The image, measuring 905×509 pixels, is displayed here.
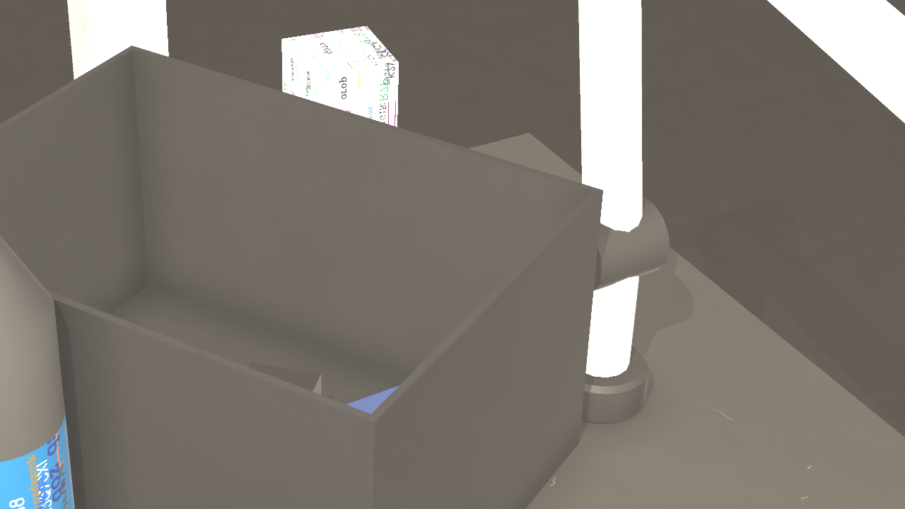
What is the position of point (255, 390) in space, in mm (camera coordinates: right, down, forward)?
(-114, 79, 1040)

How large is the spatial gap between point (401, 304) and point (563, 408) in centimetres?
15.6

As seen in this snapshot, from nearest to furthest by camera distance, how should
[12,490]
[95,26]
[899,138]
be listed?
1. [12,490]
2. [95,26]
3. [899,138]

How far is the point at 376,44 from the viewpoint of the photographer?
1.433 metres

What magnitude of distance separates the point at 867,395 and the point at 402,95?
1.205m

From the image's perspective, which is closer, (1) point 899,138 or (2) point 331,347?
(2) point 331,347

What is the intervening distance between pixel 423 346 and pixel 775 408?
0.276m

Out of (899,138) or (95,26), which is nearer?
(95,26)

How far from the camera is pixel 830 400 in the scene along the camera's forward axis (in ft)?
4.598

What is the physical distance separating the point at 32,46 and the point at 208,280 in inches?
93.99

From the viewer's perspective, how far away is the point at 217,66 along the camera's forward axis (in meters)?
3.660

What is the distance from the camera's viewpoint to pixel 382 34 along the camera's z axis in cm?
380.8

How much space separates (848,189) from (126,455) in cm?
241.0

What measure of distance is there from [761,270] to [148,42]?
1.174m

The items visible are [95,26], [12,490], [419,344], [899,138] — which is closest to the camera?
[12,490]

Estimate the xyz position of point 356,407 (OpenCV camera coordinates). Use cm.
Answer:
(-7.0, 11.2, 132.1)

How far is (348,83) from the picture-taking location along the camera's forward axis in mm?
1401

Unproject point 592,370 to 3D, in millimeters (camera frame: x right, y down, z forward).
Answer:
(105, 88, 1356)

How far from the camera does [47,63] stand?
363.9 cm

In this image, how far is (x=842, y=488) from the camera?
1.313 meters

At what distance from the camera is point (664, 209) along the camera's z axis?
325.1 centimetres

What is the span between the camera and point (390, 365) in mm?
1398
